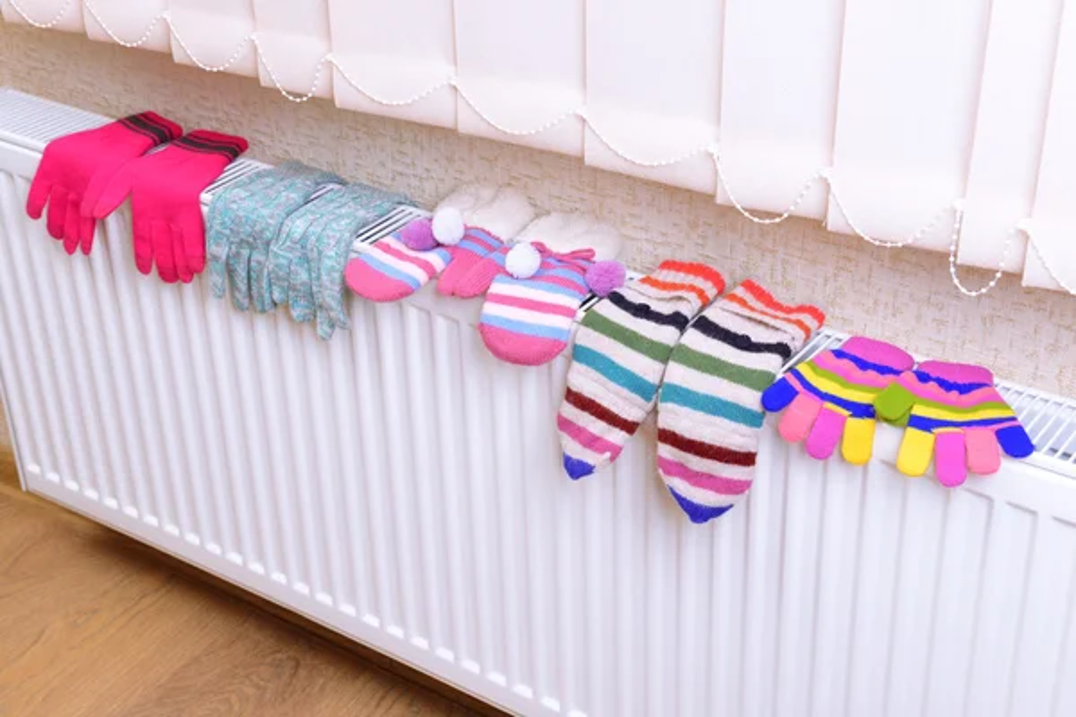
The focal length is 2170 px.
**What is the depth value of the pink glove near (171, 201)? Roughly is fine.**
Approximately 7 ft

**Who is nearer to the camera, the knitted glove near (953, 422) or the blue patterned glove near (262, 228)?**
The knitted glove

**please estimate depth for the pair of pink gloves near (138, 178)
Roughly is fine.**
Approximately 7 ft

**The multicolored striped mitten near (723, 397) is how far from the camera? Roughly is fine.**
Approximately 6 ft

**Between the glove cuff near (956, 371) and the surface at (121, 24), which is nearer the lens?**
The glove cuff near (956, 371)

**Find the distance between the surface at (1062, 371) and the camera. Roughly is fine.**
Approximately 6 ft

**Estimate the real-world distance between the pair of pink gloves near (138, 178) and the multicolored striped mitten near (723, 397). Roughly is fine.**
Approximately 2 ft

